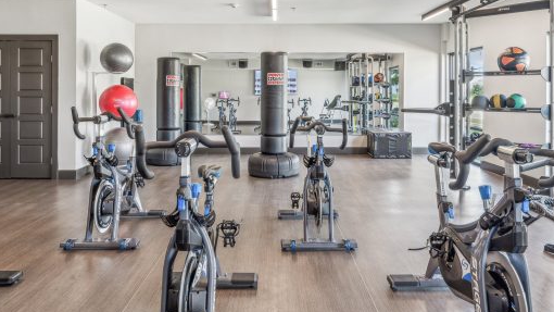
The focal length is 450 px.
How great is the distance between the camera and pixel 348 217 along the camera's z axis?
504 cm

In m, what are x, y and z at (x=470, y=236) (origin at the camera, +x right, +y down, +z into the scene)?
(1.04, 0.42, 2.47)

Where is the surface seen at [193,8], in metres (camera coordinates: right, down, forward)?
(-1.47, -2.62, 7.88)

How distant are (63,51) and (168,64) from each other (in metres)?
2.26

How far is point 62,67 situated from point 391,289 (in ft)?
19.9

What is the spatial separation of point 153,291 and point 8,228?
2.34 meters

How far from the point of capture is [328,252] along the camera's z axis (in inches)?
155

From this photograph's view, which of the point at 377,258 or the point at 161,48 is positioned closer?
the point at 377,258

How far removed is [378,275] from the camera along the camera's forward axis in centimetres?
345

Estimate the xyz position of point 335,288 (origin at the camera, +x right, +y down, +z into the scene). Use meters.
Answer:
(0.40, 0.91, 3.21)

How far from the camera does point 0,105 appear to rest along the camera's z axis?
6.99m

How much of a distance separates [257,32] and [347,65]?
3.51 m

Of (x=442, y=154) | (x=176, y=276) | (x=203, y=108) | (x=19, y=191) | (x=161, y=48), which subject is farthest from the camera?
(x=203, y=108)

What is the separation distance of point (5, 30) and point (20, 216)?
3478mm

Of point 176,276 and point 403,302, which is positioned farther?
point 403,302

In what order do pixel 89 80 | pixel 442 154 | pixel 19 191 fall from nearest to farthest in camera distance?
pixel 442 154
pixel 19 191
pixel 89 80

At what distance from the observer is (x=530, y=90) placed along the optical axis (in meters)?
6.89

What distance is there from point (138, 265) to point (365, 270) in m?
1.77

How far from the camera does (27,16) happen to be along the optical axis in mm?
6880

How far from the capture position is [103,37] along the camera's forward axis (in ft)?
26.4

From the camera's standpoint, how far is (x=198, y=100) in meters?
10.1

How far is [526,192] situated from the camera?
2156 mm

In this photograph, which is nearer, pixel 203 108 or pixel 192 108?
pixel 192 108
